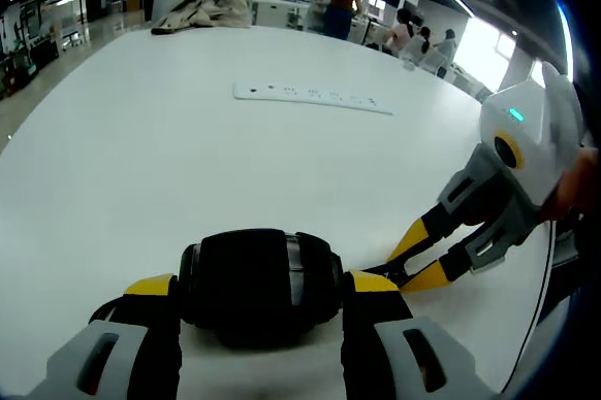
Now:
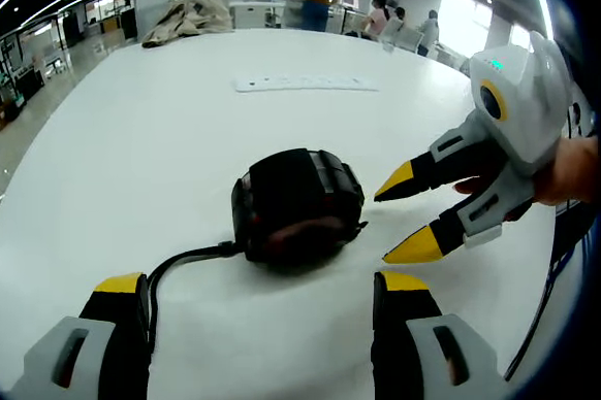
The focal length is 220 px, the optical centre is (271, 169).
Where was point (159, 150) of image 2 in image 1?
[136, 158]
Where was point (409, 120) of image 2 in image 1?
[422, 154]
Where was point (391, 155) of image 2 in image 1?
[396, 197]
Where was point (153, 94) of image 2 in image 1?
[146, 88]
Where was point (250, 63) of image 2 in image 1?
[258, 65]
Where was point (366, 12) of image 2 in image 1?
[389, 26]
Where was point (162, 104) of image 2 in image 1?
[152, 102]
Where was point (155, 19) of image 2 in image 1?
[171, 5]
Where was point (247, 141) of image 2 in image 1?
[232, 163]
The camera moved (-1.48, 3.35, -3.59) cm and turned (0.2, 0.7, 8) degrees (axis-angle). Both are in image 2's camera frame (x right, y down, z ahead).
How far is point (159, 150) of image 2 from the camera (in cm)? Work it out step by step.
Match in image 1: (136, 158)
Lens distortion: too large to triangulate
Estimated depth ≈ 24.4 cm
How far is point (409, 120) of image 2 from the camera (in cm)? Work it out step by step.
Match in image 1: (422, 154)
Lens distortion: too large to triangulate
Estimated depth ≈ 34.5 cm
